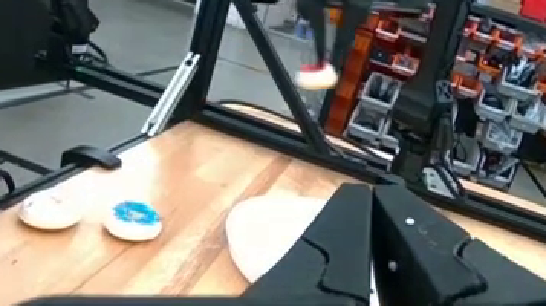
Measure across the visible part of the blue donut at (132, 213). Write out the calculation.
Real size: about 4.1 cm
Edges: (113, 209), (158, 216)
Apparent size = sqrt((158 - 113)^2 + (216 - 209)^2) = 46 px
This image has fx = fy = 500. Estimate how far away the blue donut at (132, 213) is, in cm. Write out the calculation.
Distance = focal length * real size / apparent size = 500 * 4.1 / 46 = 44.6 cm
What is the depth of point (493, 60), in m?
2.19
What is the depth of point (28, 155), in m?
2.15
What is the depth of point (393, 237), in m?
0.08
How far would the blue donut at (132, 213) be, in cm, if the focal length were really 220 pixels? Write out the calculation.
Distance = focal length * real size / apparent size = 220 * 4.1 / 46 = 19.6 cm
